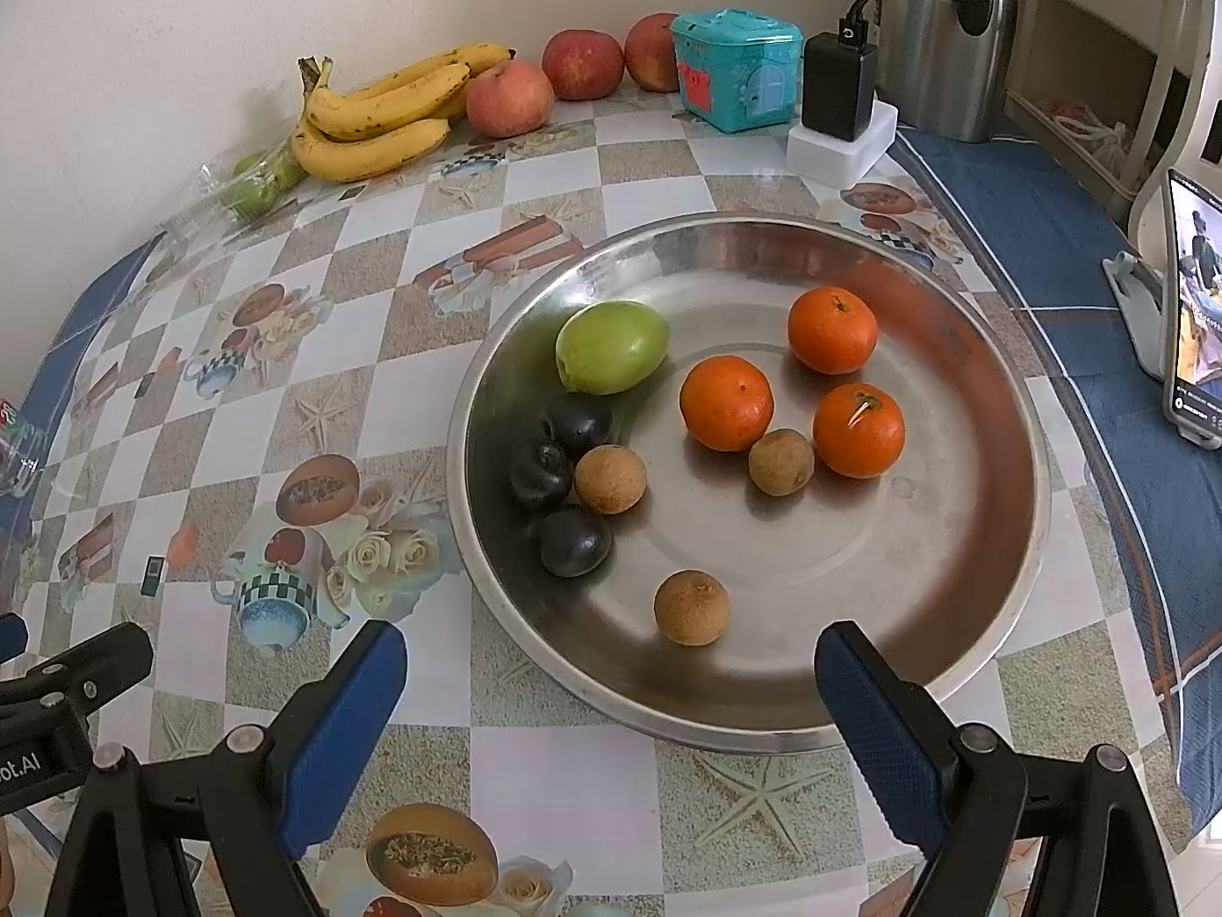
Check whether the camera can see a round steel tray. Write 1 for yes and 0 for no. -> 1
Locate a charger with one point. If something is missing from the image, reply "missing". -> [839, 84]
